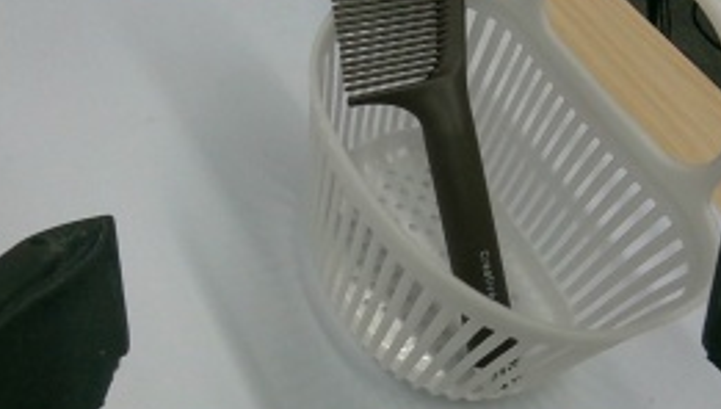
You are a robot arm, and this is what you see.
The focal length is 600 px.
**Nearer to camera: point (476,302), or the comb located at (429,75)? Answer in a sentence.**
Depth-wise, of point (476,302) and the comb located at (429,75), the nearer is point (476,302).

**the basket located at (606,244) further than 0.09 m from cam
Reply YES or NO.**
YES

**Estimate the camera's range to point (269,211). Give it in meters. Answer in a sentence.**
Point (269,211) lies at roughly 0.261 m from the camera.

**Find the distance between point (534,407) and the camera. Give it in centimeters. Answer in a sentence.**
The distance from the camera to point (534,407) is 23.1 cm.

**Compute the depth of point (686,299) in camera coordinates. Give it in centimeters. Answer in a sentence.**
From where the picture was taken, point (686,299) is about 15.9 cm away.

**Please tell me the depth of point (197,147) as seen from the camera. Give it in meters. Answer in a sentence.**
The distance from the camera to point (197,147) is 0.274 m.

